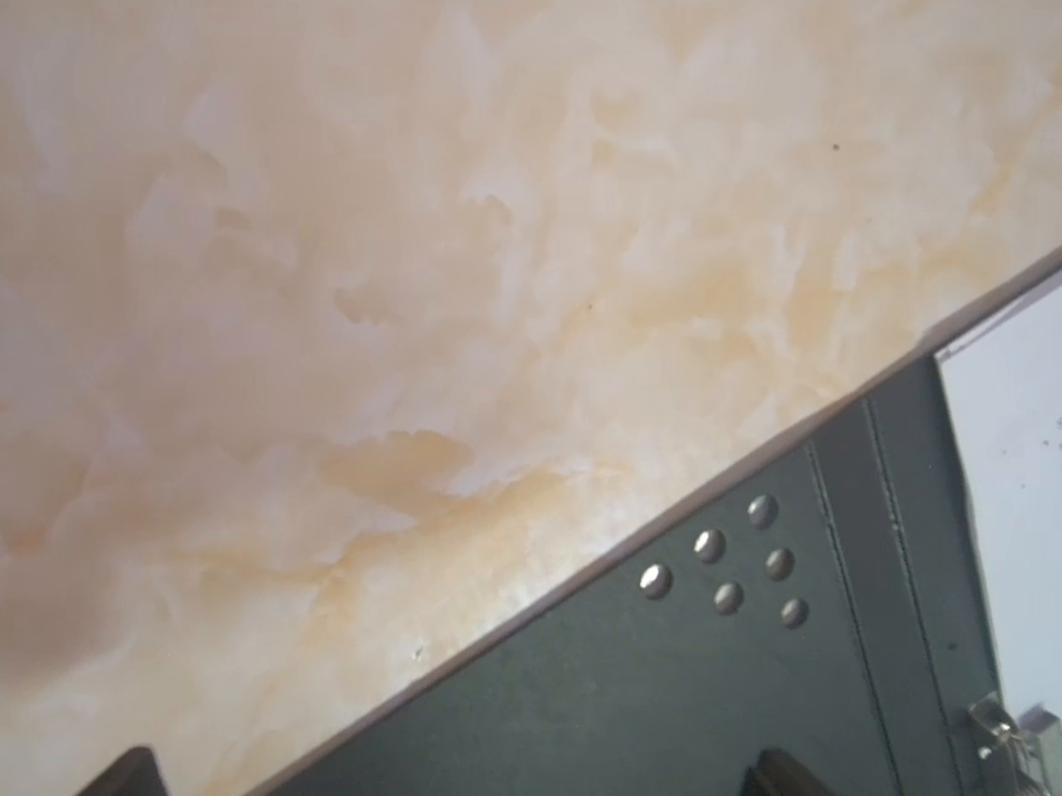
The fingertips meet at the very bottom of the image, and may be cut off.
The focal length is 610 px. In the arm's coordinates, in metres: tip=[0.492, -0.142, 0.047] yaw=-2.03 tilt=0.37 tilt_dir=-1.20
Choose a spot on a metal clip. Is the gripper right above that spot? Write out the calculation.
Metal clip: pixel (1020, 748)
Spot straight below the gripper: (403, 660)
Offset right in the image ≈ 0.191 m
Offset up in the image ≈ -0.056 m
Image right, in the arm's axes = (cos(yaw), sin(yaw)) = (cos(-2.03), sin(-2.03)) = (-0.443, -0.896)
Image up, in the arm's axes = (-sin(yaw), cos(yaw)) = (0.896, -0.443)
Move = offset right * image right + offset up * image up = 0.191 * (-0.443, -0.896) + (-0.056) * (0.896, -0.443) = (-0.135, -0.146) m
Target = tip + move = (0.492, -0.142) + (-0.135, -0.146) = (0.357, -0.288) m
Distance to move = sqrt((-0.135)^2 + (-0.146)^2) = 0.199 m
Lined up (within 0.02 m)? 0.199 >= 0.02, so no
